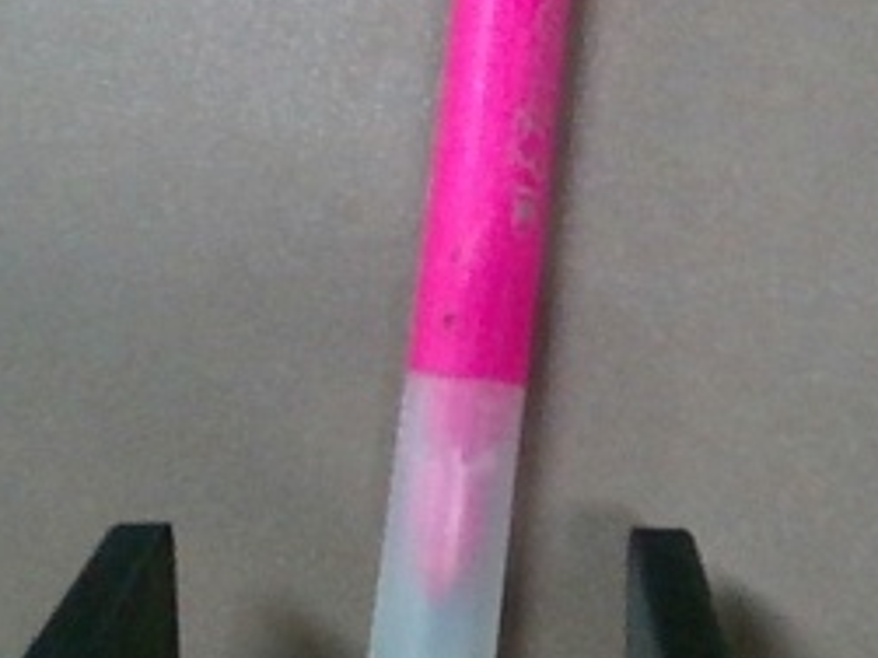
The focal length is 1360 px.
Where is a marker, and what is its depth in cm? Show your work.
Location: (508, 190)
Edge pixels: (432, 167), (553, 182)
Span in pixels = sqrt((553 - 432)^2 + (182 - 167)^2) = 122 px
True span: about 1.6 cm
Distance from the camera = focal length * true span / span in pixels = 1360 * 1.6 / 122 = 17.8 cm
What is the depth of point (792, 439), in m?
0.165
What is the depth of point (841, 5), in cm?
17.6
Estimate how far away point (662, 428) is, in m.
0.169
